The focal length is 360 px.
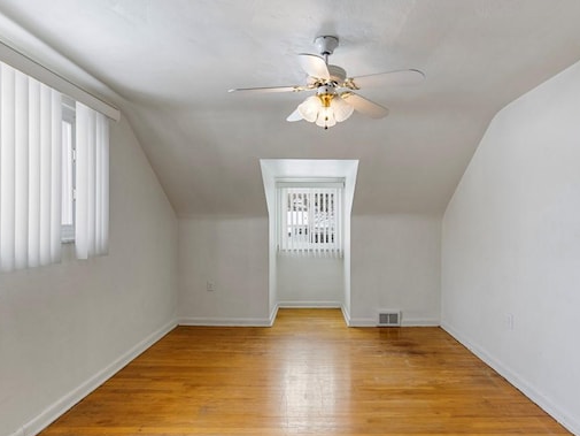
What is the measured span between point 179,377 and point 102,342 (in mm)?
663

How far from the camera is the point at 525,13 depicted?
1.65m

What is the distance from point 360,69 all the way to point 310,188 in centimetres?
295

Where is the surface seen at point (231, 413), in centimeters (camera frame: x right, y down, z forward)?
(-38, 129, 238)

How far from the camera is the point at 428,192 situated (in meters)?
3.97

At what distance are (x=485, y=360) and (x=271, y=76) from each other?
9.80ft

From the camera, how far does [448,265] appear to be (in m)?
4.06

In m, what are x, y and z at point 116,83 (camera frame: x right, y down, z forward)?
(-1.22, -0.95, 2.69)

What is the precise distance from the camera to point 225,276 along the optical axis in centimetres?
445

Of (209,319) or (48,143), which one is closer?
(48,143)

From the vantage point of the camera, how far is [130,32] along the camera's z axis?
198 cm

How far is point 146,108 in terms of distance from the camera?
10.3 feet

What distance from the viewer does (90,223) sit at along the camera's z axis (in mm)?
2716

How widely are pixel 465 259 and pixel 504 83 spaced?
1.82 meters

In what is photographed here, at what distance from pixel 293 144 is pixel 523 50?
205cm

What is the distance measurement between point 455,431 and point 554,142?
1965 millimetres

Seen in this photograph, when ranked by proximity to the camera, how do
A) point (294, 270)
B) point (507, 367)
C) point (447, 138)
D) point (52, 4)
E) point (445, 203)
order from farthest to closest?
point (294, 270), point (445, 203), point (447, 138), point (507, 367), point (52, 4)

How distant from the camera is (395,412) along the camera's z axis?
2.32 m

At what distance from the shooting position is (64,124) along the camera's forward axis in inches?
107

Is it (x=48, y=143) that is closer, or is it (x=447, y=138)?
(x=48, y=143)

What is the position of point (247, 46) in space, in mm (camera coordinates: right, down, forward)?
(-230, -952, 2060)

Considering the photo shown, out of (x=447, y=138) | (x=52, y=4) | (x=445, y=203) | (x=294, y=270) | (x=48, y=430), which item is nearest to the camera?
(x=52, y=4)
